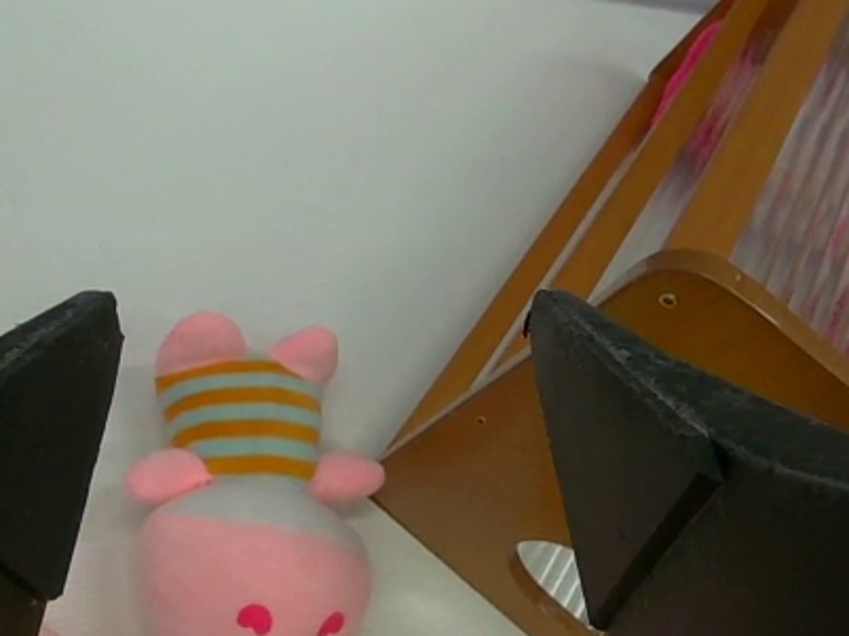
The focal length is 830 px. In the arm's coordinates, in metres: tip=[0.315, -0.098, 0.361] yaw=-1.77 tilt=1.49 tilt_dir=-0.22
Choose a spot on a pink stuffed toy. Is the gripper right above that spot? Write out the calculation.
Pink stuffed toy: at (254, 567)
Spot straight below the gripper: (141, 590)
Error right in the picture ≈ 0.045 m
Error up in the picture ≈ 0.007 m
Picture right, in the arm's axes = (cos(yaw), sin(yaw)) = (cos(-1.77), sin(-1.77)) = (-0.198, -0.980)
Picture up, in the arm's axes = (-sin(yaw), cos(yaw)) = (0.980, -0.198)
Move = error right × picture right + error up × picture up = 0.045 × (-0.198, -0.980) + 0.007 × (0.980, -0.198) = (-0.002, -0.045) m
Goal = tip + move = (0.315, -0.098) + (-0.002, -0.045) = (0.313, -0.143) m
Distance to move = √((-0.002)² + (-0.045)²) = 0.045 m
Lined up (within 0.02 m)? 0.045 ≥ 0.02, so no
